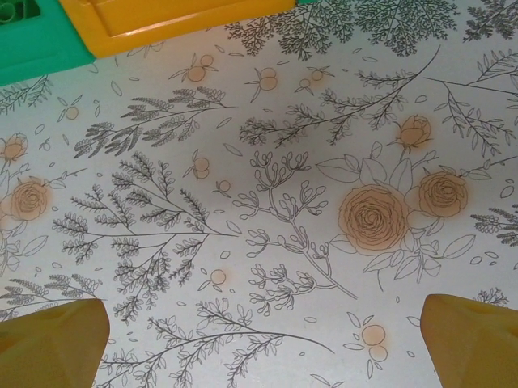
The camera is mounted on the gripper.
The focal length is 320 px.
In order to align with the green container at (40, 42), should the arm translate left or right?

left

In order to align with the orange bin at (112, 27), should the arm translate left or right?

left

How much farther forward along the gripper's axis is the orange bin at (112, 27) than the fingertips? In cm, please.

12.6 centimeters

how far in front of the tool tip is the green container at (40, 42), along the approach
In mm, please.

127 millimeters

